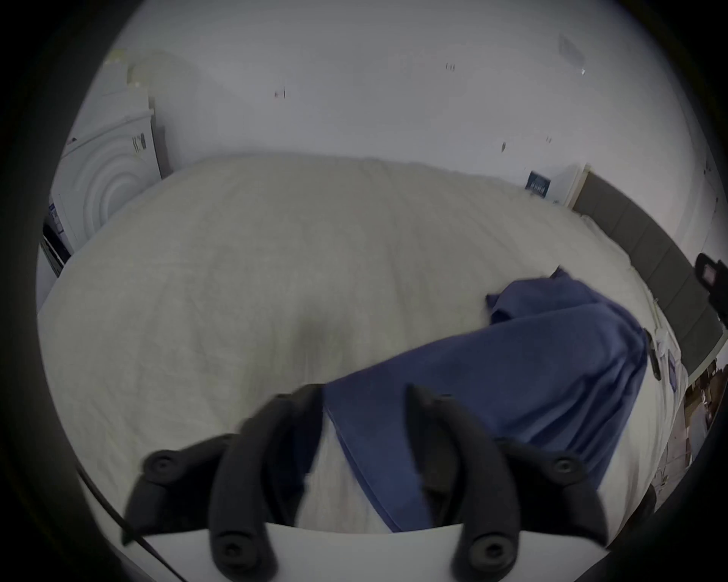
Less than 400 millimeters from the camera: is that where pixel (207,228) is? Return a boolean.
True
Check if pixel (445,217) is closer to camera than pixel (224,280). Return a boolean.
False
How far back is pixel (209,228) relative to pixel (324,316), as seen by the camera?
78 millimeters.
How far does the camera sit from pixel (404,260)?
256 millimeters.
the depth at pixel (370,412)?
139 millimeters.
